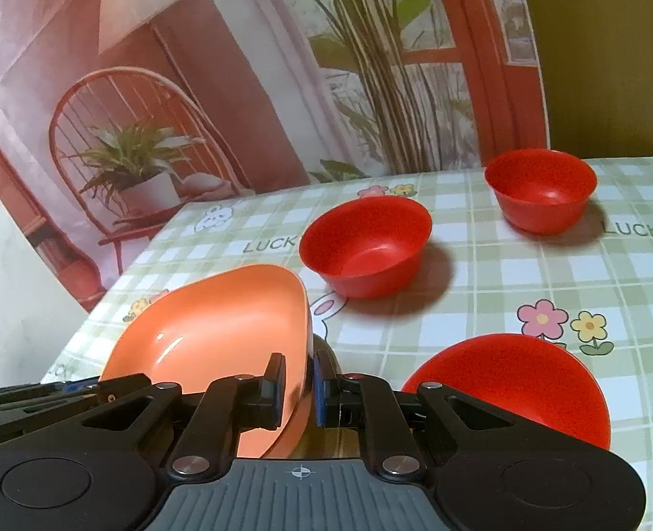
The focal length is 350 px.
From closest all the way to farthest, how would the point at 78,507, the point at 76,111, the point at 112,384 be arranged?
the point at 78,507, the point at 112,384, the point at 76,111

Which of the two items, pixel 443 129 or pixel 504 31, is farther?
pixel 443 129

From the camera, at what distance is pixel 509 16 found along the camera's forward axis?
318 mm

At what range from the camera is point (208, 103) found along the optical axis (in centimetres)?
50.6

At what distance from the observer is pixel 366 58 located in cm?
41.9

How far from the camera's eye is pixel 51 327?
3.088 feet

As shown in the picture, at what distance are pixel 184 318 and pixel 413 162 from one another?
16.59 inches

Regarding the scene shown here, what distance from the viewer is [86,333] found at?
16.35 inches

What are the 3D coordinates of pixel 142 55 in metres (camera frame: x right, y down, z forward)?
(-0.280, -0.335, 0.436)

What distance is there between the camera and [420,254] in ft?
0.898

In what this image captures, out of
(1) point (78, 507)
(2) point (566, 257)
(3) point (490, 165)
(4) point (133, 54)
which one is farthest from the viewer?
(4) point (133, 54)

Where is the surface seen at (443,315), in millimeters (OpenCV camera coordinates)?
(92, 38, 271)

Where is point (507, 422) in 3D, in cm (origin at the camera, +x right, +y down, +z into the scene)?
(4.1, 3.5, 6.8)

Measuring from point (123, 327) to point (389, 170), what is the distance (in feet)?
1.459

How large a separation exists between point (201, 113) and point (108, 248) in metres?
0.486

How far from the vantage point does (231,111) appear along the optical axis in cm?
51.6

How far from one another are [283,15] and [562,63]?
374 mm

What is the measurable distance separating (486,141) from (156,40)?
0.504 m

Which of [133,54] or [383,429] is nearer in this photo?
[383,429]

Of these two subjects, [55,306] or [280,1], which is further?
[55,306]

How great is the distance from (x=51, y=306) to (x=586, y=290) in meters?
1.328

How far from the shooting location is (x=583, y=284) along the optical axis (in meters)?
0.240

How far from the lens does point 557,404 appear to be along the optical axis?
0.158 metres
